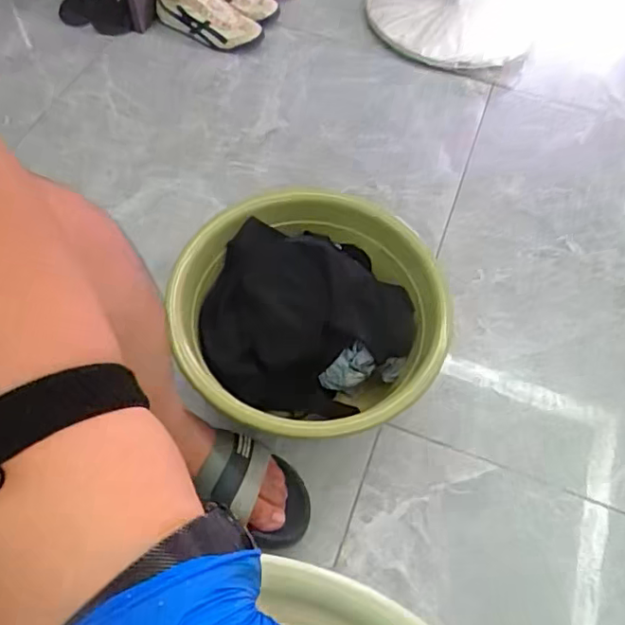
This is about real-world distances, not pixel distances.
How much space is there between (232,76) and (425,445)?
811mm

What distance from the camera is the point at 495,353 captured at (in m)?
0.91

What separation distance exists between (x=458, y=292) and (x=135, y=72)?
0.82m

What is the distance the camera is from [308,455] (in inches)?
31.67

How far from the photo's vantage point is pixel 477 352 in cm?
91.2

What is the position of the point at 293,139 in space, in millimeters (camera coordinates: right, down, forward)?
(-37, -332, 1096)

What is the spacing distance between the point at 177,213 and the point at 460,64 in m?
0.66

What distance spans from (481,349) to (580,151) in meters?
0.49

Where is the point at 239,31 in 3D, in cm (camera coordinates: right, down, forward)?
(-14.7, -56.1, 114.0)

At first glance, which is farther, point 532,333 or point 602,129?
point 602,129

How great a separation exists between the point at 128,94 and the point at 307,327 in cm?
71.8

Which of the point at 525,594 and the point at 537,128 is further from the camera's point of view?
the point at 537,128

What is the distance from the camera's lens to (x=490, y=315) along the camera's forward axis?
3.100 feet

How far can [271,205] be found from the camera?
84.3cm

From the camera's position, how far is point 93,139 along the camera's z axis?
111.3cm

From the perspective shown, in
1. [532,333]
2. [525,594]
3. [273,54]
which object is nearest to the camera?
[525,594]

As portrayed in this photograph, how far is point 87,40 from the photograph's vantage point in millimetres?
1239

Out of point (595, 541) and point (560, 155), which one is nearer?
point (595, 541)

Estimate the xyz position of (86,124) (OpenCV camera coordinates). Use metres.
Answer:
(-0.448, -0.373, 1.132)

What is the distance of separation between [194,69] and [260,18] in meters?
0.18

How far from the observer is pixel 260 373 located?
31.00 inches

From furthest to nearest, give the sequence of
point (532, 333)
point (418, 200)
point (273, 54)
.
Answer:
point (273, 54) > point (418, 200) > point (532, 333)

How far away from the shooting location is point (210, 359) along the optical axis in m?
0.78
